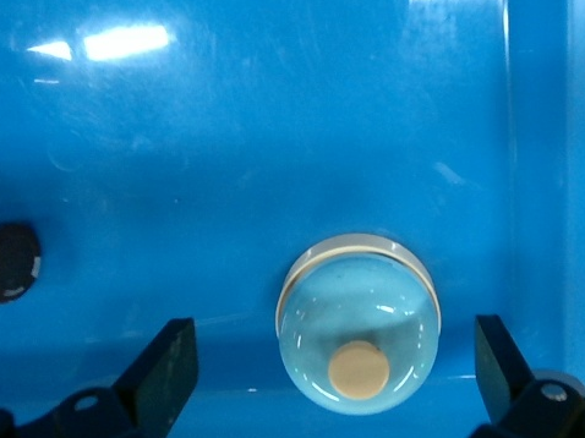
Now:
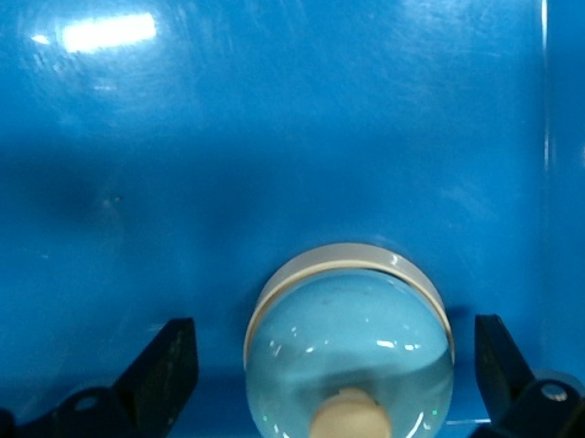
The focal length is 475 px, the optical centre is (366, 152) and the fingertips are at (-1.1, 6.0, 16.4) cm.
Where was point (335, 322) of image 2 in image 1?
[347, 292]
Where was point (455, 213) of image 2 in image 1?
[441, 207]
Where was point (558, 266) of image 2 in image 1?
[522, 251]
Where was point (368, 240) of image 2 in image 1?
[372, 231]
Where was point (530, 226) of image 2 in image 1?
[500, 218]
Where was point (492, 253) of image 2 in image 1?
[471, 240]
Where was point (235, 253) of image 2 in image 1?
[267, 243]
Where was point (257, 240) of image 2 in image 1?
[284, 232]
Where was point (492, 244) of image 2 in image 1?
[471, 232]
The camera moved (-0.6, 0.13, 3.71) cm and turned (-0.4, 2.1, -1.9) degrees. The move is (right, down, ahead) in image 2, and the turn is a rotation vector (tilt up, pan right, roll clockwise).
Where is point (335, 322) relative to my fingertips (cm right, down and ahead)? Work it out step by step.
In image 1: (347, 292)
Lens distortion: small
Corrected for the turn = (347, 292) rotated by (0.4, -2.1, 1.9) degrees = (325, 288)
Parallax in y = 288 - 322 = -34 px
Pixels from centre = 288 - 152 = 136 px
Depth = (focal length × move down - pixels from centre × move ahead) / parallax = (475 × 0.13 - 136 × 3.71) / (-34) = (61.75 - 504.56) / (-34) = -442.81 / (-34) = 13.0 cm
Right of the camera = (x - centre x) × depth / focal length = (335 - 366) × 13.0 / 475 = -0.8 cm
Down from the camera = (y - centre y) × depth / focal length = (322 - 152) × 13.0 / 475 = 4.7 cm
From the fingertips = (right, down, depth) - fingertips = (-0.8, 4.7, 13.0) - (-1.1, 6.0, 16.4) = (0.3, -1.3, -3.4) cm
Between the fingers? maybe
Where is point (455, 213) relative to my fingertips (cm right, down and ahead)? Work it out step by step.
In image 1: (441, 207)
Lens distortion: small
Corrected for the turn = (441, 207) rotated by (0.4, -2.1, 1.9) degrees = (421, 206)
Parallax in x = 421 - 455 = -34 px
Pixels from centre = 421 - 366 = 55 px
Depth = (focal length × move right - pixels from centre × move ahead) / parallax = (475 × (-0.6) - 55 × 3.71) / (-34) = (-285 - 204.05) / (-34) = -489.05 / (-34) = 14.4 cm
Right of the camera = (x - centre x) × depth / focal length = (455 - 366) × 14.4 / 475 = 2.7 cm
Down from the camera = (y - centre y) × depth / focal length = (213 - 152) × 14.4 / 475 = 1.8 cm
From the fingertips = (right, down, depth) - fingertips = (2.7, 1.8, 14.4) - (-1.1, 6.0, 16.4) = (3.8, -4.2, -2.0) cm
Between the fingers? no
